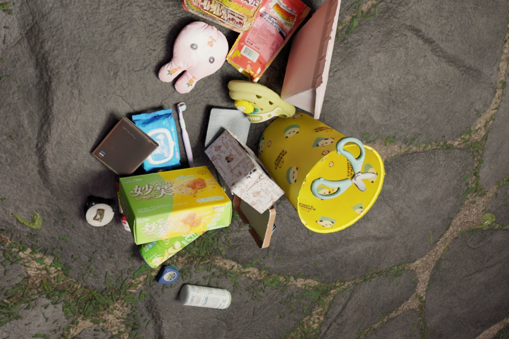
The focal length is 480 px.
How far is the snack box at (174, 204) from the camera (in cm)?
103.6
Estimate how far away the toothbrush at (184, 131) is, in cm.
112.5
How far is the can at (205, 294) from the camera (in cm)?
138.2
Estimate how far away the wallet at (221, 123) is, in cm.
114.5
